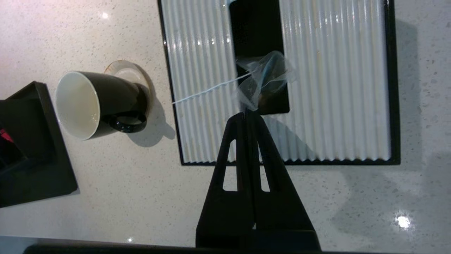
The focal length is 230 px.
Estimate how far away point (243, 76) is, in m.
0.14
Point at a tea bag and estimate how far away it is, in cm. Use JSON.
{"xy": [264, 79], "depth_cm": 13.1}
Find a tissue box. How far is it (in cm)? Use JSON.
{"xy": [35, 169], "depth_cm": 53.7}
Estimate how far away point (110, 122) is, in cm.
29.4
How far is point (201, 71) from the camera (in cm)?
14.9
